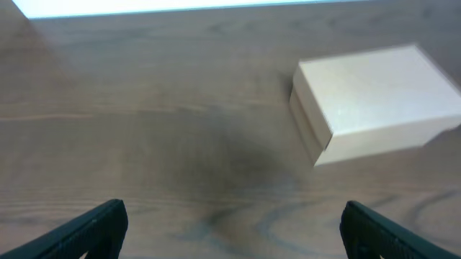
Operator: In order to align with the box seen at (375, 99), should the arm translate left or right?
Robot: Hmm, right.
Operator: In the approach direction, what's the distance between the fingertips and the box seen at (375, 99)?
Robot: The box seen at (375, 99) is 22.9 centimetres ahead.
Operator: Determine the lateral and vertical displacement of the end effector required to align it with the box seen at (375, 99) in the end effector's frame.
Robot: It's 19.2 centimetres to the right and 2.9 centimetres down.
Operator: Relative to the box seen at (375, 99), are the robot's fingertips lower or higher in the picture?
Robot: In the picture, the robot's fingertips appear lower than the box seen at (375, 99).
